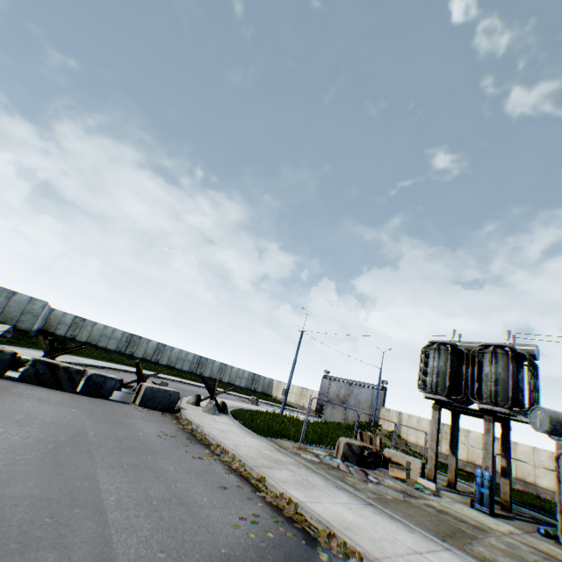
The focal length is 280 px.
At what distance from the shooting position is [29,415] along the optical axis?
687cm

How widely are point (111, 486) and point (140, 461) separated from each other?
1525 millimetres

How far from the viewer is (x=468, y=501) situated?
1170 centimetres

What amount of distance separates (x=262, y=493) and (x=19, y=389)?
834 cm

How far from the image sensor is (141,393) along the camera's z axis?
39.0 ft

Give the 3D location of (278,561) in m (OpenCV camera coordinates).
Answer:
(-0.03, 4.09, 4.10)

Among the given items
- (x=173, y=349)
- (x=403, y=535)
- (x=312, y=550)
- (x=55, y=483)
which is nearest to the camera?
(x=55, y=483)

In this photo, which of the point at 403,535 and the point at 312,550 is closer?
the point at 312,550

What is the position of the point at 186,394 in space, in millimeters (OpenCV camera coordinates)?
(-6986, 8416, 20797)

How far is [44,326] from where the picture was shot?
34.5m

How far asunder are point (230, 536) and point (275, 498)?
230cm

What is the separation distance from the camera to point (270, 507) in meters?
5.82

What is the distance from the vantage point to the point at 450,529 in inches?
290

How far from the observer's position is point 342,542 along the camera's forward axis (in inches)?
196

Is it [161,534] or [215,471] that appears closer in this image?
[161,534]

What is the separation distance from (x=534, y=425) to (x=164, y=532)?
1126 cm

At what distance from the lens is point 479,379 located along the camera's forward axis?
14094 mm

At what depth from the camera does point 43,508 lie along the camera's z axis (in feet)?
12.1

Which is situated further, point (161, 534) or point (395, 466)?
point (395, 466)

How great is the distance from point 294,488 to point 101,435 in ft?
16.2

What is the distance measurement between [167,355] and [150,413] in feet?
112

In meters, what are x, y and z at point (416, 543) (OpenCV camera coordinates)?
(2.77, 5.36, 5.74)

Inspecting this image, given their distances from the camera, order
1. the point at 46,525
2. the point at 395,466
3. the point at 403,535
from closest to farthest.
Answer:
the point at 46,525 → the point at 403,535 → the point at 395,466
